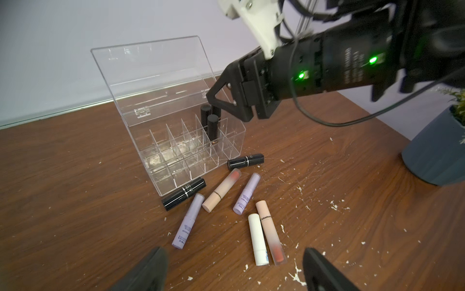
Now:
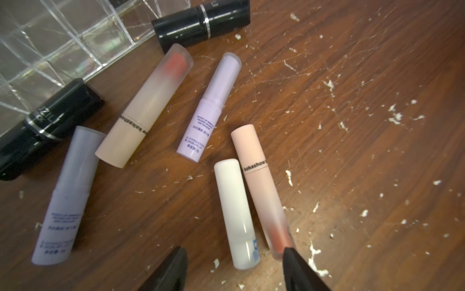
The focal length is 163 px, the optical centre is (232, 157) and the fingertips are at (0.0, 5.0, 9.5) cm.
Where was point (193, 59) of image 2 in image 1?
[241, 173]
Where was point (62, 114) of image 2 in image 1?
[193, 187]
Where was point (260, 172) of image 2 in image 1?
[268, 220]
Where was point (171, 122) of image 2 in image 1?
[229, 196]
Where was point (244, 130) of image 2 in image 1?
[261, 202]
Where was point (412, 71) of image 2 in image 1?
[339, 186]
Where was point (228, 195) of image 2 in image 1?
[254, 229]
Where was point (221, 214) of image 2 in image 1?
[250, 239]
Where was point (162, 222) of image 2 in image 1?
[222, 241]
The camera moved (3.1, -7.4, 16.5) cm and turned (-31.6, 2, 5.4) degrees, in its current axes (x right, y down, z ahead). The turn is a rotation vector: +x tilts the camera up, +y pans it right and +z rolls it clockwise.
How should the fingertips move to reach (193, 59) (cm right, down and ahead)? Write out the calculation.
Same point in image 1: (241, 173)
Lens distortion: small
Without the rotation = (241, 173) rotated by (31.6, -2, -5.4) degrees = (233, 77)
Shift in x = 233 − 193 = 40 px
Pixels from centre = 233 − 232 = 1 px
Depth = (focal length × move right − pixels from centre × move ahead) / shift = (163 × 3.1 − 1 × 16.5) / 40 = (505.3 − 16.5) / 40 = 488.8 / 40 = 12.2 cm
Right of the camera ≈ -3.0 cm
Down from the camera ≈ -6.9 cm
From the fingertips = (right, down, depth) − fingertips = (-3.0, -6.9, 12.2) − (0.0, 5.0, 9.5) = (-3.0, -11.9, 2.7) cm
If I closed now, would that point be between the fingertips? no
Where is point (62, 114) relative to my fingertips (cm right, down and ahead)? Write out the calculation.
Same point in image 1: (193, 187)
Lens distortion: small
Without the rotation = (193, 187) rotated by (31.6, -2, -5.4) degrees = (183, 98)
Shift in x = 183 − 62 = 121 px
Pixels from centre = 183 − 232 = -49 px
Depth = (focal length × move right − pixels from centre × move ahead) / shift = (163 × 3.1 − (-49) × 16.5) / 121 = (505.3 − (-808.5)) / 121 = 1313.8 / 121 = 10.9 cm
Right of the camera ≈ -11.3 cm
Down from the camera ≈ -2.7 cm
From the fingertips = (right, down, depth) − fingertips = (-11.3, -2.7, 10.9) − (0.0, 5.0, 9.5) = (-11.3, -7.7, 1.4) cm
If I closed now, would that point be between the fingertips? no
